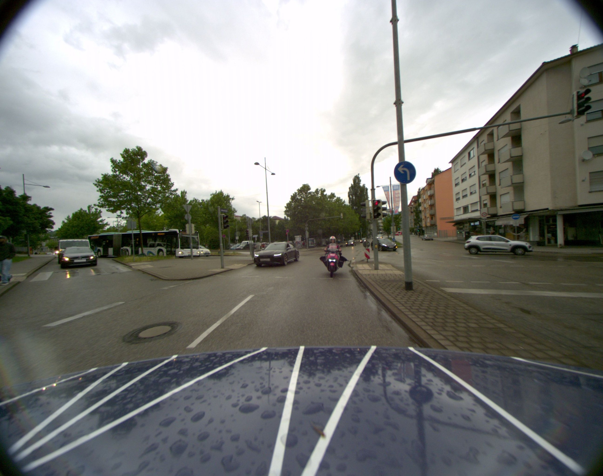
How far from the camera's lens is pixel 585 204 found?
17.6 metres

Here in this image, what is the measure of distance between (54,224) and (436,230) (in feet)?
267

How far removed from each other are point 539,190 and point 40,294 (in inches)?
1388

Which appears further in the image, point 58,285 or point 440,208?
point 440,208

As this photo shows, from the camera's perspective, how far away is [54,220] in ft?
100

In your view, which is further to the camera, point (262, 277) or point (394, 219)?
point (394, 219)

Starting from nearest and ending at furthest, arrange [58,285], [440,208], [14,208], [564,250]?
[58,285] < [564,250] < [14,208] < [440,208]

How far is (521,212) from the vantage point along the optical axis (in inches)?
934

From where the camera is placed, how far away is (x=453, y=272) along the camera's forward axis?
923 centimetres

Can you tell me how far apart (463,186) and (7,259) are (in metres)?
52.8

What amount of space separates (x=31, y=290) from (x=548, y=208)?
116ft

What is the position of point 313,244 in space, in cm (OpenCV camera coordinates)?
(244, 101, 4898)

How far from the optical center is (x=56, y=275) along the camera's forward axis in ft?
39.1

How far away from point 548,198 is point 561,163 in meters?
3.04

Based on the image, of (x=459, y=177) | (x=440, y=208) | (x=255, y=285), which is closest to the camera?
(x=255, y=285)

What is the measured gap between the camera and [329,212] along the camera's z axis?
4932 centimetres

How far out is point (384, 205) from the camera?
9185 mm

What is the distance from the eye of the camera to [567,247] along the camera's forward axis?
1933 cm

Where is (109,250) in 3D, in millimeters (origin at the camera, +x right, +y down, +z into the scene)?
(-23014, 1261, 25180)

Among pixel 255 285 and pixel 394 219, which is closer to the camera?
pixel 255 285

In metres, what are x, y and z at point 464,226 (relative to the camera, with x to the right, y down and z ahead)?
(32.09, -2.86, 42.04)

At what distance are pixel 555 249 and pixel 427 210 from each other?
5216 centimetres

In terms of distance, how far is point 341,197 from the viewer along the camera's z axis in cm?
6649
